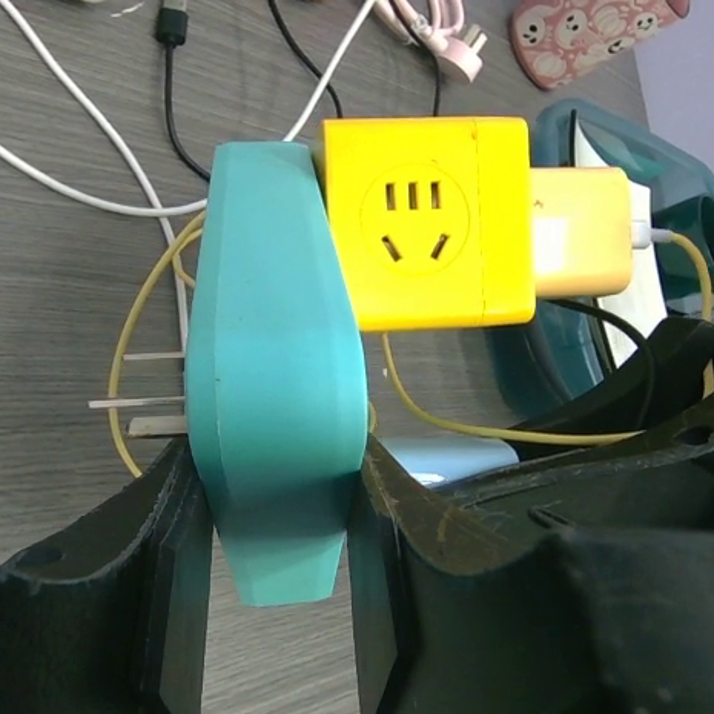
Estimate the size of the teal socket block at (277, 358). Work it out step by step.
Actual size ≈ 13.5 cm
Opposite edges: (277, 143), (277, 604)
Apparent size = 604 - 143 = 461 px
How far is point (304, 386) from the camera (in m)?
0.11
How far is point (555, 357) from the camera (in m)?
0.37
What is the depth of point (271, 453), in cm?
11.2
